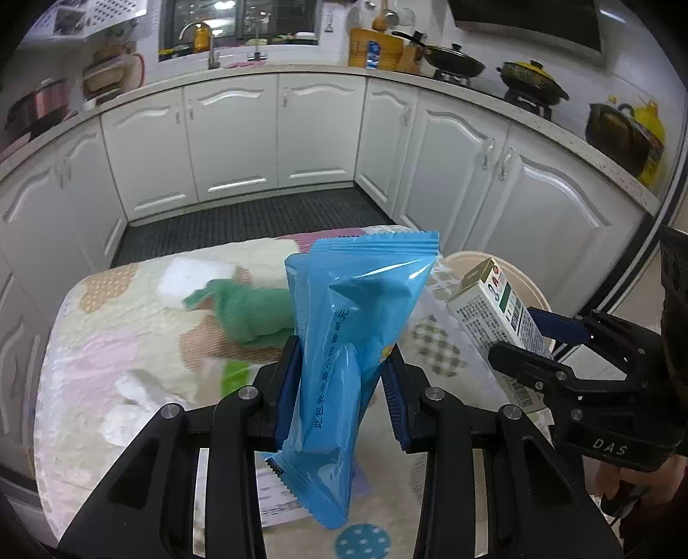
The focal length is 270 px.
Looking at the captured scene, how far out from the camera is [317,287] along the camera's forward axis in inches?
3.74

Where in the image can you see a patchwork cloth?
[108,344]

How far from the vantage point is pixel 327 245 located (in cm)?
11.6

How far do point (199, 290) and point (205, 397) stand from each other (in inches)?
3.60

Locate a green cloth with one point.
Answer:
(254, 310)

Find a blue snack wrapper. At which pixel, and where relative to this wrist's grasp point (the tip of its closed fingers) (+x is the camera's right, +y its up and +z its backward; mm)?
(353, 344), offset (5, 12, 37)

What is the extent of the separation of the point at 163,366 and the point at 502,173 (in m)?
0.864

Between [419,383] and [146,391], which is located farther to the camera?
[146,391]

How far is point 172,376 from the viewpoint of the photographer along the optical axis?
0.203 metres

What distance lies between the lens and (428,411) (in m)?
0.071

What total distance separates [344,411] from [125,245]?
4.931 feet

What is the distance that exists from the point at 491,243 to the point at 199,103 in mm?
1339

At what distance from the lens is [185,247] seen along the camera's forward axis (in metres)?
1.081

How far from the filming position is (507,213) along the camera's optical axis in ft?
2.140

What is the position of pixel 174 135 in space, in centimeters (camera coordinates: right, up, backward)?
(-79.6, 69.9, -94.2)

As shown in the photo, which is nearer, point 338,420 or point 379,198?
point 338,420

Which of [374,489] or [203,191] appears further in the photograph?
[203,191]

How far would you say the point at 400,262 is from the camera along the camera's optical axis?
3.67 inches

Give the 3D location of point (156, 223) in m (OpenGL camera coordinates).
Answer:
(-1.020, 0.321, -1.190)

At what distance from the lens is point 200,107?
907mm
